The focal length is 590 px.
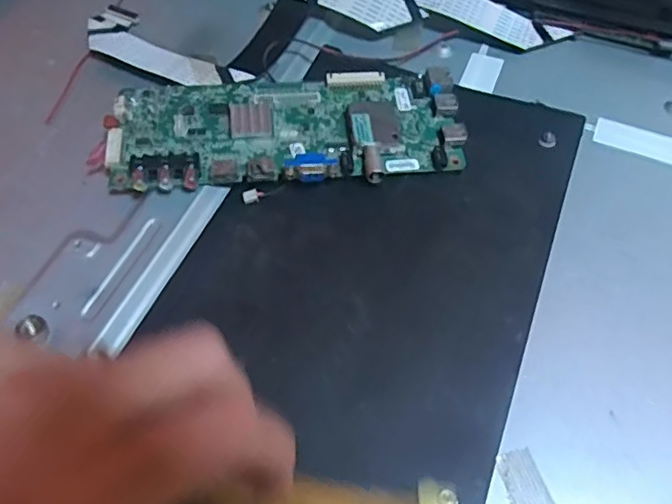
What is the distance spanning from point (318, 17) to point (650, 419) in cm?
33.0

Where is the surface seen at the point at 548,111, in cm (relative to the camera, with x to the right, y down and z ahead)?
(13.9, -9.2, 38.7)

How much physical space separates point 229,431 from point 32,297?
0.193 meters

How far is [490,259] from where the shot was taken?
1.064 feet

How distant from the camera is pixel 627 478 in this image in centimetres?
26.2

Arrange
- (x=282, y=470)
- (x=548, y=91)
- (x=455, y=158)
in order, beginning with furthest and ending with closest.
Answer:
(x=548, y=91) > (x=455, y=158) > (x=282, y=470)

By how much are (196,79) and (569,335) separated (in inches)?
10.63

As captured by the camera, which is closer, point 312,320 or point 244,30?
point 312,320

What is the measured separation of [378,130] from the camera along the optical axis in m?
0.354

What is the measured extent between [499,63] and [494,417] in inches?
9.96

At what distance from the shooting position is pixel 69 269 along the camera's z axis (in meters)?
0.313

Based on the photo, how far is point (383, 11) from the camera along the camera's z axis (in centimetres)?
41.4

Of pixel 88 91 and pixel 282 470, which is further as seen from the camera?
pixel 88 91

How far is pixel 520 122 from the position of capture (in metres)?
0.382

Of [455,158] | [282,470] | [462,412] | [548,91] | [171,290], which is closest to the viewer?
[282,470]

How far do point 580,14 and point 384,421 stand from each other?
1.056 feet

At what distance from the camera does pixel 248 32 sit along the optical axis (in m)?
0.424

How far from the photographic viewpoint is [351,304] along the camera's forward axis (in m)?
0.308

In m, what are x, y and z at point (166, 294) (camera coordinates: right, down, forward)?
(-0.090, 0.023, 0.313)

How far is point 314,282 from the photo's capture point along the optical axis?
314 mm

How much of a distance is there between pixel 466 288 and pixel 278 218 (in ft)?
0.367

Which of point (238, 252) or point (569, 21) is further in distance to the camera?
point (569, 21)

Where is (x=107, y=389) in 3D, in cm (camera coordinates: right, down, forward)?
(-6.0, 3.6, 15.6)
